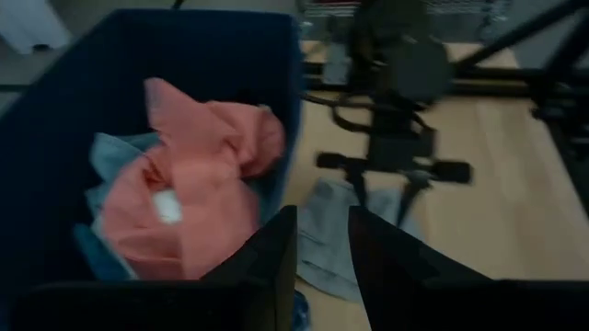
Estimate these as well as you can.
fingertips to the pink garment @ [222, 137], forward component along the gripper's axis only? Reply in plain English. Looks like 0.219 m.
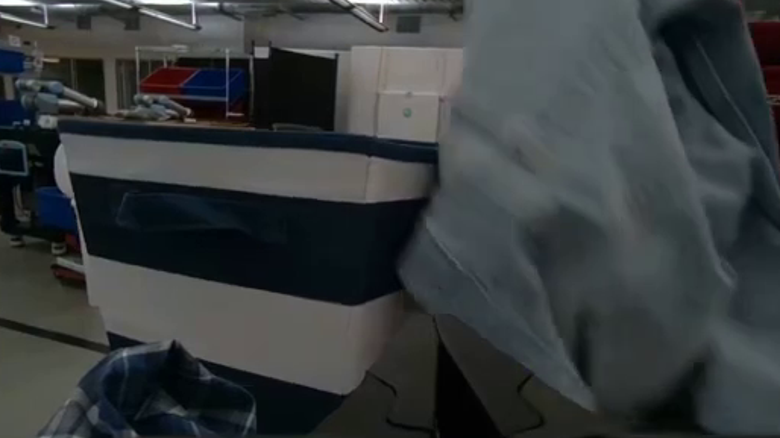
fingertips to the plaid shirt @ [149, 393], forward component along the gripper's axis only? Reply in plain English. Looks like 0.063 m.
